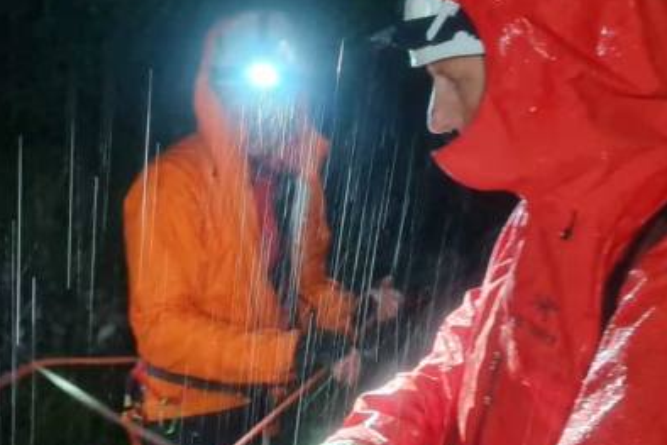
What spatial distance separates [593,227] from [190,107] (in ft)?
27.2

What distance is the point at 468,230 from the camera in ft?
30.1

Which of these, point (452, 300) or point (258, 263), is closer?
point (258, 263)

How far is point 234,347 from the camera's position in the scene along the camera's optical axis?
416cm

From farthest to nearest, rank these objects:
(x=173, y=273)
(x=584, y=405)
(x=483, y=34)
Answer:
(x=173, y=273)
(x=483, y=34)
(x=584, y=405)

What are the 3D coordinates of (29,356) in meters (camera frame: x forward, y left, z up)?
(9.53, 4.20, -1.85)

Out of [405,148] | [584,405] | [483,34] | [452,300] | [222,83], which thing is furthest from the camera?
[405,148]

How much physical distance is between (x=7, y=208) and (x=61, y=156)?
1.04 metres

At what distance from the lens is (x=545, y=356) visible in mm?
1946

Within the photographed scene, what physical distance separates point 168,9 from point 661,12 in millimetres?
7640

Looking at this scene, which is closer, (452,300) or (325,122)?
(452,300)

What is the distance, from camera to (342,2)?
325 inches

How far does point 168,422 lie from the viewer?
4.57 m

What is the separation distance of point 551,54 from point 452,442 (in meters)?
1.61

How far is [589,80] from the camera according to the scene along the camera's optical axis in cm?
183

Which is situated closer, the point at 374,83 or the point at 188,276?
the point at 188,276

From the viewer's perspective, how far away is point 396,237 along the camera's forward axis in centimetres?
960

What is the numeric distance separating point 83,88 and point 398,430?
812 centimetres

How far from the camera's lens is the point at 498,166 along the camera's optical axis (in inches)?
76.1

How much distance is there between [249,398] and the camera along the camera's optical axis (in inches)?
183

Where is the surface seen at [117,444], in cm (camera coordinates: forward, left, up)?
(838, 260, -268)

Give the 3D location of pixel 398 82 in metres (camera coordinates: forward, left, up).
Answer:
(9.37, -0.78, 1.73)

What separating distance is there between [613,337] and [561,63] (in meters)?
0.66
